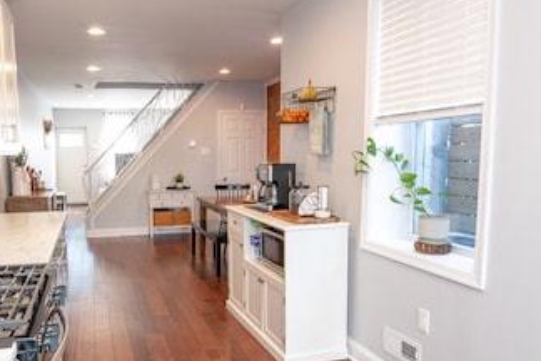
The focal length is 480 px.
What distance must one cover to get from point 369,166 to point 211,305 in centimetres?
202

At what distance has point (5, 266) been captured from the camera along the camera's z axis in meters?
1.84

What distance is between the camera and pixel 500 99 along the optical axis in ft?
7.52

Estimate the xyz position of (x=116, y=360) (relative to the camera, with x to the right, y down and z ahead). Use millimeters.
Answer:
(-1039, 1213, 2997)

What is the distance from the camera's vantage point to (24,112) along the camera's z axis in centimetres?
692

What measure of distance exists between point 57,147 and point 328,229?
10.2 meters

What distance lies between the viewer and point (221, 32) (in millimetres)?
4665

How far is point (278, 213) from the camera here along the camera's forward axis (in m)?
3.66

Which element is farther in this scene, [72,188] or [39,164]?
[72,188]

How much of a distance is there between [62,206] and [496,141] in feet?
20.7

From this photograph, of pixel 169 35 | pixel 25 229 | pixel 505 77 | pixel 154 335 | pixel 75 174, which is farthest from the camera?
pixel 75 174

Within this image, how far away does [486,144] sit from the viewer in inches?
92.0

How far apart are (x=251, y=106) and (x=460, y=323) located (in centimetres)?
607

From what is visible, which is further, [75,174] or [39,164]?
[75,174]

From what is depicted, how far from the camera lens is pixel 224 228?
5993 mm

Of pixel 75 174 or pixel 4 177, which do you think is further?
pixel 75 174

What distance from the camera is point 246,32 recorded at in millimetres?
4725

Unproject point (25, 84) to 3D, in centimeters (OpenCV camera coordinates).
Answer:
(-385, -153, 698)

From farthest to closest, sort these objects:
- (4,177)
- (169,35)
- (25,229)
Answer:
(4,177) > (169,35) > (25,229)

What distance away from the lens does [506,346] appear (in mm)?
2247

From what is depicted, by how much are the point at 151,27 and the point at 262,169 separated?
1.66 metres

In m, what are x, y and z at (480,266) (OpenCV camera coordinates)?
(0.89, 0.39, 2.35)

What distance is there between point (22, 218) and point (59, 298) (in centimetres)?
186
